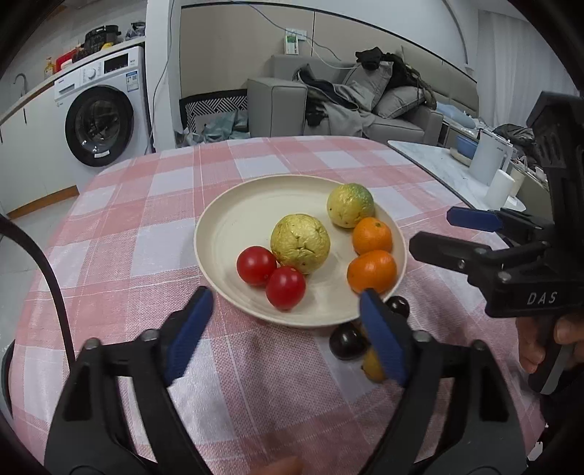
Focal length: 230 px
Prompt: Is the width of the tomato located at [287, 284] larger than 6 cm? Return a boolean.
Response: False

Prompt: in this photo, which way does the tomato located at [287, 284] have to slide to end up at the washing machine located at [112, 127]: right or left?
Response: Left.

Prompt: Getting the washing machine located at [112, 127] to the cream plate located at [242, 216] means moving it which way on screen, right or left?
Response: Right.

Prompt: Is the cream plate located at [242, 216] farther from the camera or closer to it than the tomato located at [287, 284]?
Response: Farther.

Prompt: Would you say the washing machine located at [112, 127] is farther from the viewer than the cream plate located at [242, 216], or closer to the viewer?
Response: Farther.

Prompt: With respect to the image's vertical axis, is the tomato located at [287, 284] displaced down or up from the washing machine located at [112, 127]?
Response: Down.

